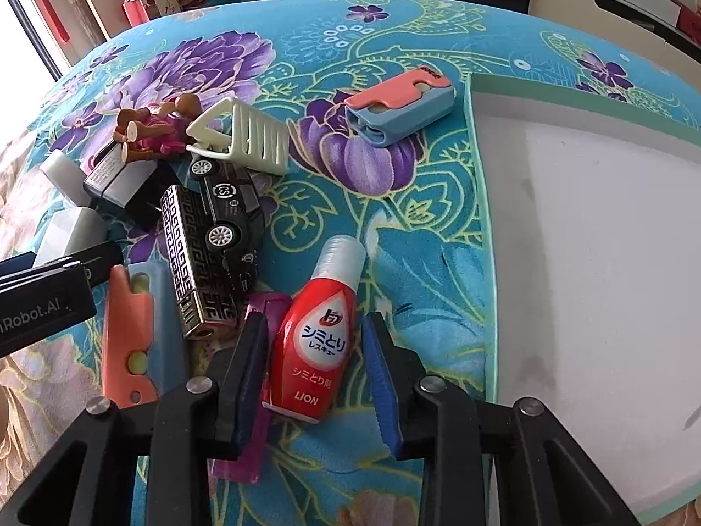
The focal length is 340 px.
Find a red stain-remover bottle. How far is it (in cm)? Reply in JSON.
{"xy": [313, 347], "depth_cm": 11.1}
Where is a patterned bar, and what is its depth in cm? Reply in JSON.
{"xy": [198, 265], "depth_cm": 13.7}
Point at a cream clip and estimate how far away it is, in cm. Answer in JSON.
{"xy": [247, 138], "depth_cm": 15.1}
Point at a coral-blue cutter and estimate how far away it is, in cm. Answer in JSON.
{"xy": [401, 105], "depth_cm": 18.1}
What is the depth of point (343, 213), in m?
0.165
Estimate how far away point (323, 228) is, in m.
0.162
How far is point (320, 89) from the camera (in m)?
0.225
